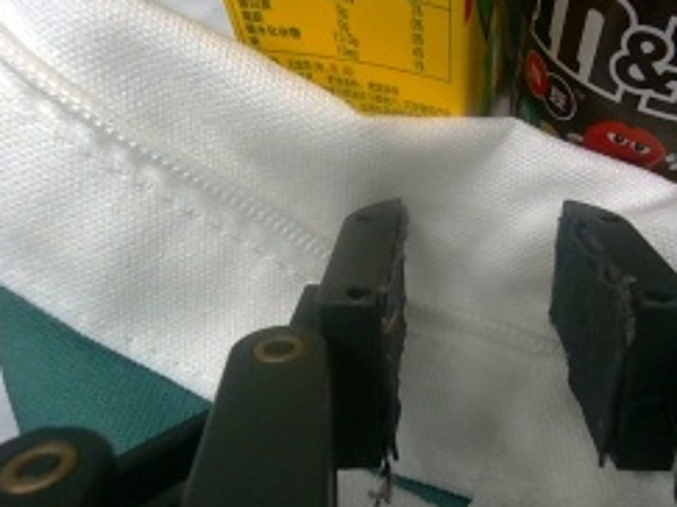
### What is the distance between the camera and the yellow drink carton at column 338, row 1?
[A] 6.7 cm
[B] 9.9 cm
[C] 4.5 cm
B

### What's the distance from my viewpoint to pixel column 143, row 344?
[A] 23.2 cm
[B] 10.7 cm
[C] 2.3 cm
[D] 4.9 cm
B

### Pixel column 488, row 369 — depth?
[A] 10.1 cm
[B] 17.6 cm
A

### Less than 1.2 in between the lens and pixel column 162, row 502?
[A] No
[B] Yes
A

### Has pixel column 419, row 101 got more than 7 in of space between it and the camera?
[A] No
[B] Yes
A

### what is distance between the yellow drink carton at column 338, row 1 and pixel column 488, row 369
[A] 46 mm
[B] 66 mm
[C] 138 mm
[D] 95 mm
B

